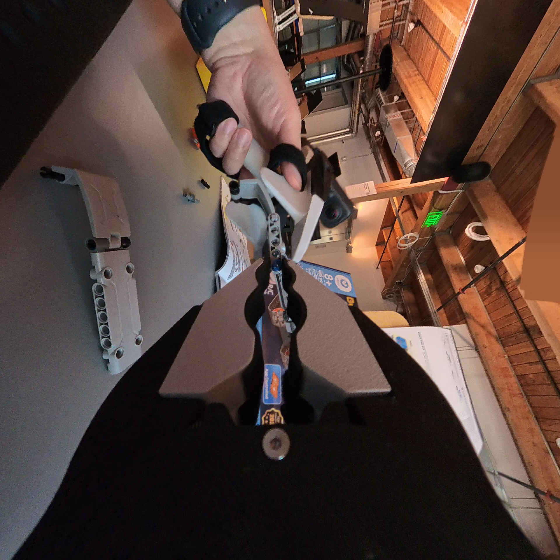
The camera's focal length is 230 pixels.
(1) What is the distance between the camera and the spot at pixel <375, 524>? Report lengths in inches. Just the number.
Solution: 1.6
(2) Estimate the distance that separates the spot at pixel <204, 57> and the spot at pixel <549, 347>. Report lengths in inches. Just the number.
Solution: 170.6
(3) What distance is the spot at pixel <507, 281> from the camera at? Report lengths in inches. Just the number.
Solution: 129.8
(4) Which of the spot at pixel <204, 57> and the spot at pixel <21, 482> is the camera farther from?
Solution: spot at pixel <204, 57>
